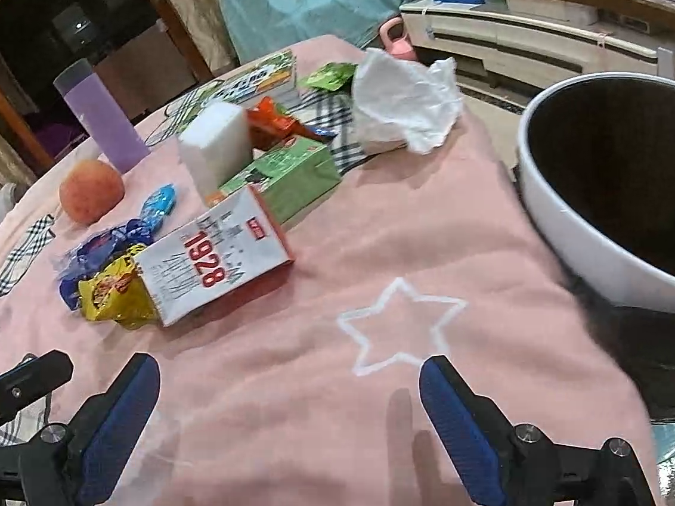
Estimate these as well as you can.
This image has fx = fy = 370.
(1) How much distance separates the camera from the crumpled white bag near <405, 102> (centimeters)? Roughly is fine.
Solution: Approximately 22 cm
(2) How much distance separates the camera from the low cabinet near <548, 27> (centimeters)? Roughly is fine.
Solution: Approximately 68 cm
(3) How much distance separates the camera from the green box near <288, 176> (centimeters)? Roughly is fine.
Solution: Approximately 23 cm
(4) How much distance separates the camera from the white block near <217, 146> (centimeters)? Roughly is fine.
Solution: Approximately 24 cm
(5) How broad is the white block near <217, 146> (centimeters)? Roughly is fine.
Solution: Approximately 6 cm
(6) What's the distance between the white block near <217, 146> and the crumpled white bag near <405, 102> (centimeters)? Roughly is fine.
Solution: Approximately 13 cm
